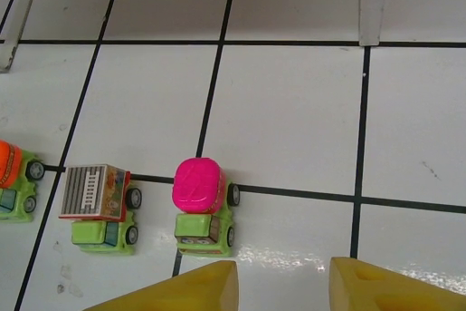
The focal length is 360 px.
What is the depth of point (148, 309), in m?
0.07
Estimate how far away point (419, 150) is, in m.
0.20
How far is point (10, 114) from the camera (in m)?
0.27
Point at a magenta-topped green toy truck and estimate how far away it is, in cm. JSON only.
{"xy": [204, 192], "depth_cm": 18.4}
